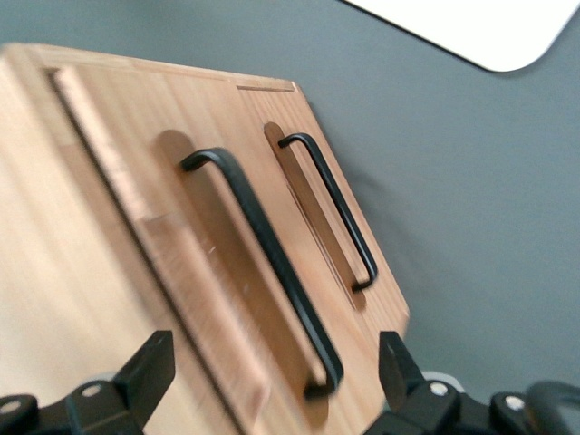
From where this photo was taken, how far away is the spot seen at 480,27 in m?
0.344 m

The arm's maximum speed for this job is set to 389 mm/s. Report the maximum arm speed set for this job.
The maximum arm speed is set to 389 mm/s.

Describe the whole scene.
A light wooden cabinet-like box with two black bar handles sits on a plain grey-blue surface. Black gripper jaws with visible screws reach in from the bottom edge, and part of a white object with a rounded corner shows at the top right. The image is somewhat blurry.

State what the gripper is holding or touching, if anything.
The gripper does not appear to be holding anything, as its jaws are apart with nothing clearly gripped between them.

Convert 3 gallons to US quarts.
12 US quarts

